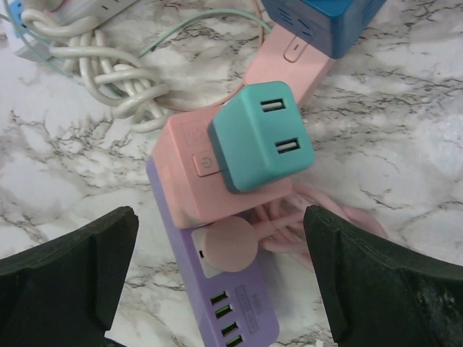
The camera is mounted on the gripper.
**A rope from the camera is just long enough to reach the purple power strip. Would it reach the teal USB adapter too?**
yes

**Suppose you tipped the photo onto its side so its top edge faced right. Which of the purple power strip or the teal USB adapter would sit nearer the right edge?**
the teal USB adapter

